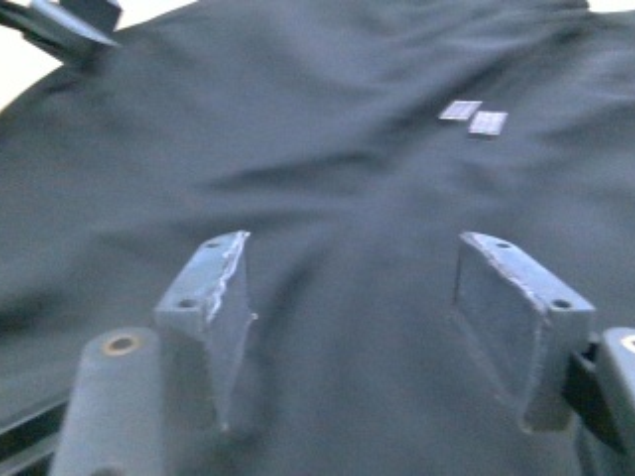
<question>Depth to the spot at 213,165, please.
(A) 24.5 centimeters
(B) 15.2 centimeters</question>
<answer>(A)</answer>
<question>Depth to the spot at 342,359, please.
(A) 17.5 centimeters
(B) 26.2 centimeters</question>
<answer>(A)</answer>
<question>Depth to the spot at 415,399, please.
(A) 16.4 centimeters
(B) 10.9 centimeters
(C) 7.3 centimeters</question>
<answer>(A)</answer>
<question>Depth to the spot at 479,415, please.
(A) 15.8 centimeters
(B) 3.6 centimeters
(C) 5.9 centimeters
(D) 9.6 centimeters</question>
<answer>(A)</answer>
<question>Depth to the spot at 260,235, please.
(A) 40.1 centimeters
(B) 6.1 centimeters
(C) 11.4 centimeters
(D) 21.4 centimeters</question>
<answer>(D)</answer>
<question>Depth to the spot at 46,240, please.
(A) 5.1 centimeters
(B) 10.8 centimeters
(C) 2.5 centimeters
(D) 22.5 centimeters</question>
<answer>(D)</answer>
